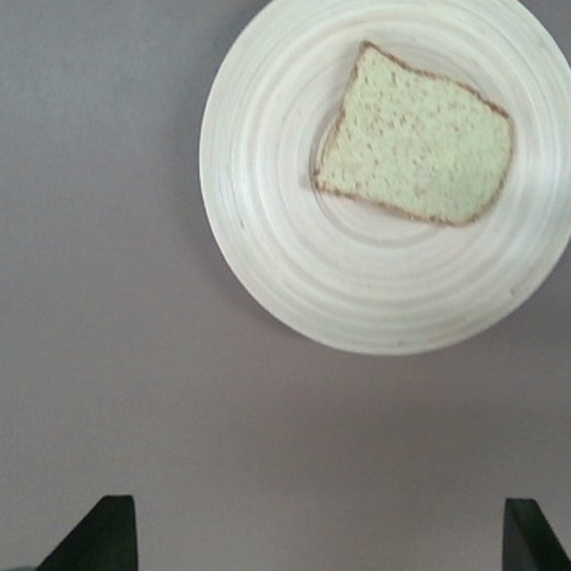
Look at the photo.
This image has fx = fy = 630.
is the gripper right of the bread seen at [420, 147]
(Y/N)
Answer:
N
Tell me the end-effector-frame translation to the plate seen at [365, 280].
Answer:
0.6 inches to the right, 1.8 inches up, 14.4 inches forward
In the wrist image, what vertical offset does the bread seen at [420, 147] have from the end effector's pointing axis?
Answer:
6.0 inches up
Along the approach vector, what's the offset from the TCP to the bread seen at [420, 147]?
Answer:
13.4 inches
